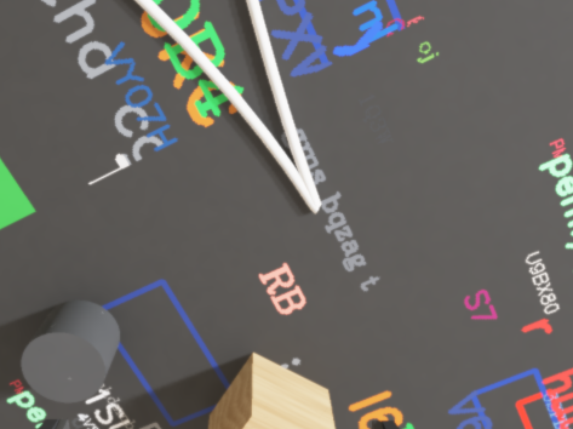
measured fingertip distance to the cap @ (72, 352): 15.3 cm.
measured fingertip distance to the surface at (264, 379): 15.4 cm.
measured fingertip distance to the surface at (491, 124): 18.8 cm.
